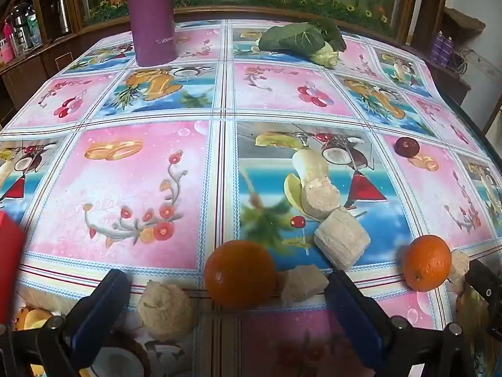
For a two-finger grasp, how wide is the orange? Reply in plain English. About 3.1 cm.
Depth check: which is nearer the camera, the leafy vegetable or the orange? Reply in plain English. Pretty sure it's the orange.
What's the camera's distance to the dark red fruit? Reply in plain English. The camera is 16.4 cm from the dark red fruit.
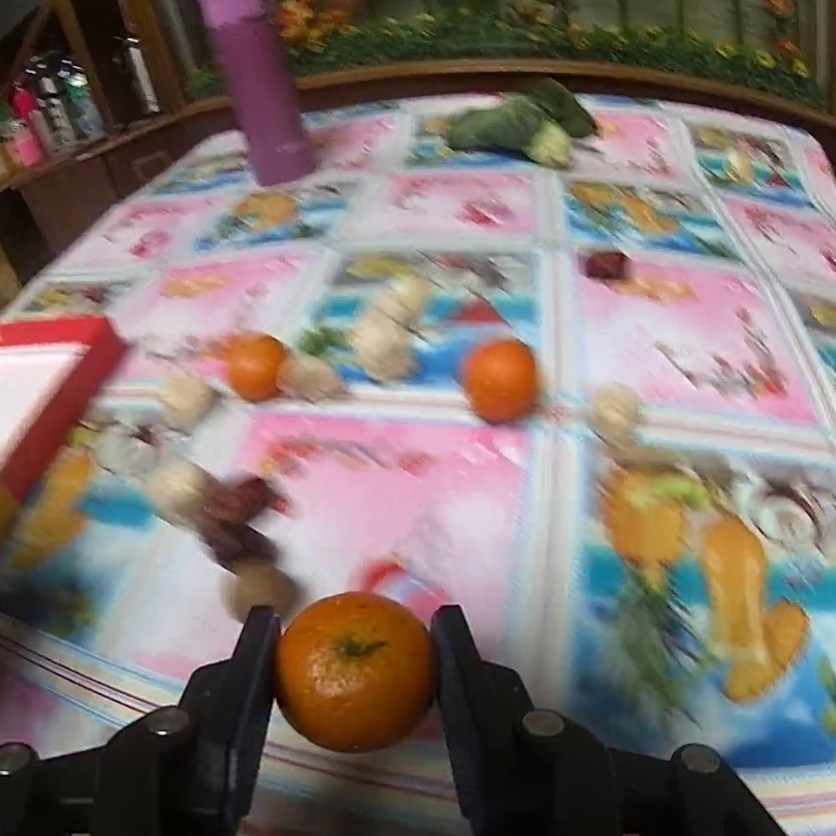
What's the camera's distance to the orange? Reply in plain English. The camera is 9.6 cm from the orange.
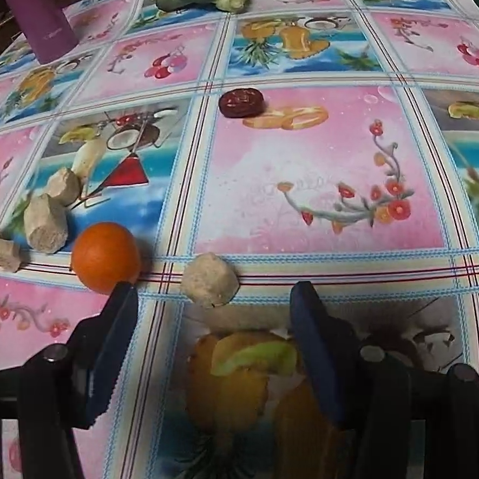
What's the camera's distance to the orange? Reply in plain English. The camera is 13.4 cm from the orange.
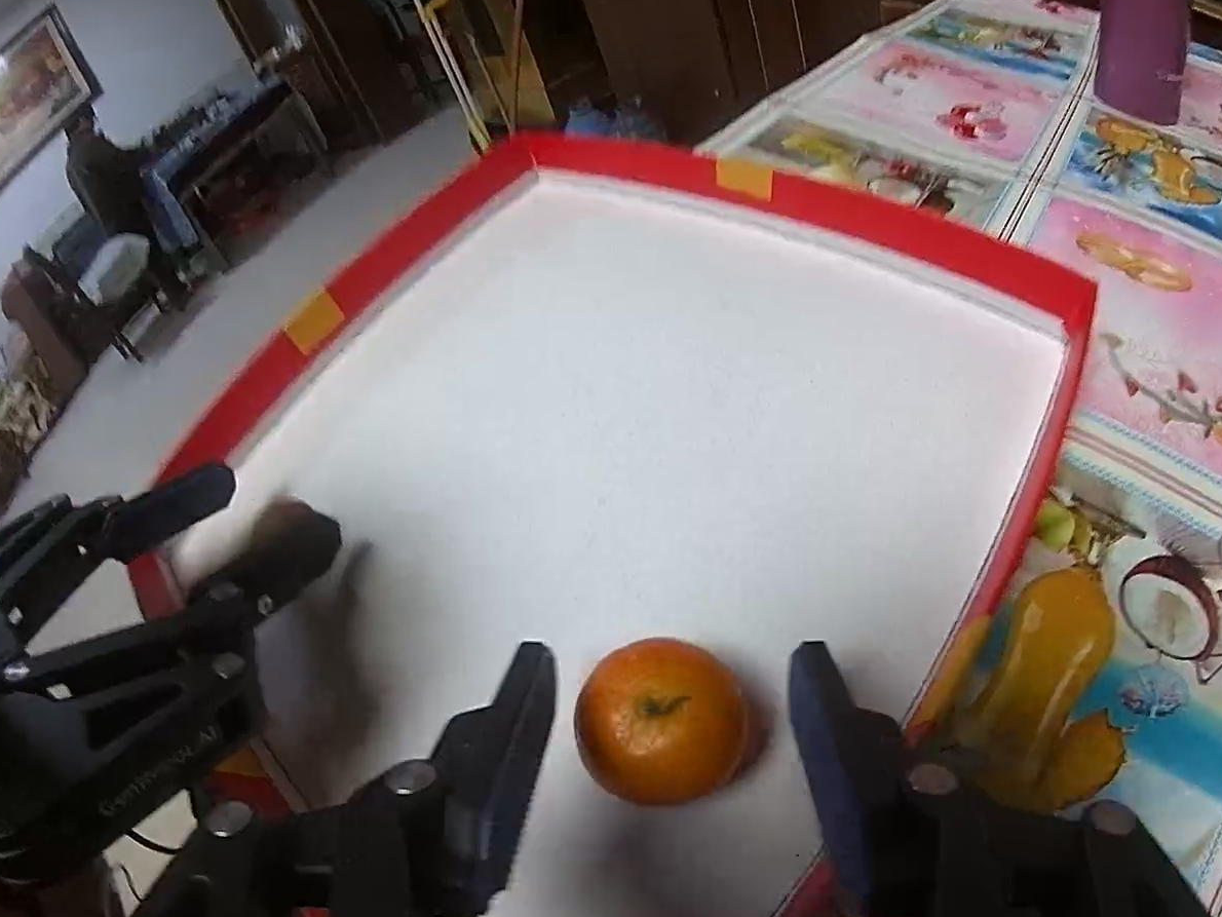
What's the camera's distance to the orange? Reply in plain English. The camera is 11.1 cm from the orange.
